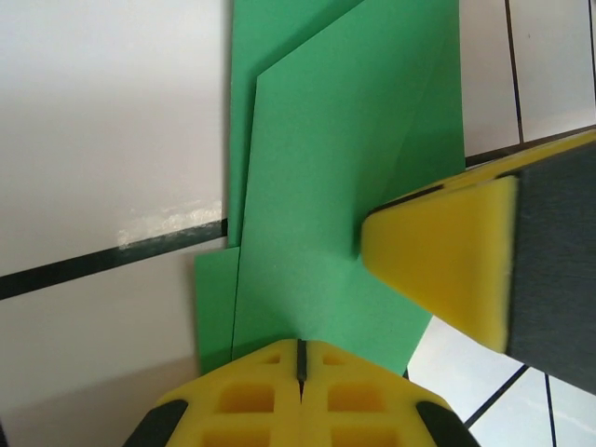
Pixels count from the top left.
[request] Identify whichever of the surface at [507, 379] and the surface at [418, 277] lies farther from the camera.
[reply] the surface at [507, 379]
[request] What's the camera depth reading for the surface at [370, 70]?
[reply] ~106 mm
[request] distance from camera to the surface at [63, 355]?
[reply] ~68 mm
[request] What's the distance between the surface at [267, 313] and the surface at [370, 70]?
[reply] ~74 mm
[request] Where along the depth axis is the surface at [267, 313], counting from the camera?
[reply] ~90 mm
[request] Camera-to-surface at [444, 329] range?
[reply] ~135 mm
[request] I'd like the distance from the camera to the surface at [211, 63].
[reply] ~84 mm
